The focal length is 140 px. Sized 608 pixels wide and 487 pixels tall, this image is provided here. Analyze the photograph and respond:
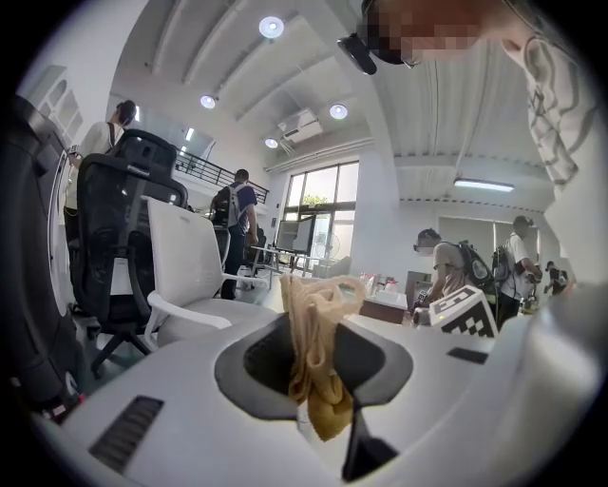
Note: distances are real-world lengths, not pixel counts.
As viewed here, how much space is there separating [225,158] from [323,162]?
3932 mm

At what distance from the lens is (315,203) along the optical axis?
5.541 meters

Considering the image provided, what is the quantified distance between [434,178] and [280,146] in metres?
5.897

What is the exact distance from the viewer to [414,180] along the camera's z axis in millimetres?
2462

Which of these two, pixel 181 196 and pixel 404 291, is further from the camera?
pixel 404 291

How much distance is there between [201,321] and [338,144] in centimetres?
561.8

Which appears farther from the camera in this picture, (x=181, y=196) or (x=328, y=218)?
(x=328, y=218)

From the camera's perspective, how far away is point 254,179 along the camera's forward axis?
6089 millimetres

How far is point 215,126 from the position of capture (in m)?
4.068

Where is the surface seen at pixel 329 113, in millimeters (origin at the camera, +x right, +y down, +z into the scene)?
(752, -4262, 3797)

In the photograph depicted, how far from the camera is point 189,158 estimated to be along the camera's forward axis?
158.17 inches

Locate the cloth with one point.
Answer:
[318,361]

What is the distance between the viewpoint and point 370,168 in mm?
4089

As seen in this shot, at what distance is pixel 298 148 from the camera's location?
546.7 cm

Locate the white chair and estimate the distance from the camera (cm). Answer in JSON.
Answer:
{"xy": [190, 271], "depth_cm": 53.8}

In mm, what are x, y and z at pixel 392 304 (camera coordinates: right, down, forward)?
(751, 546, 1086)

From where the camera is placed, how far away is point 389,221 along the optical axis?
367.0cm

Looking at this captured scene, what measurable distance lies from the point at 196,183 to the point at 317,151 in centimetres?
458.2

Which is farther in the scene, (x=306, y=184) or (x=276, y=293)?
(x=306, y=184)
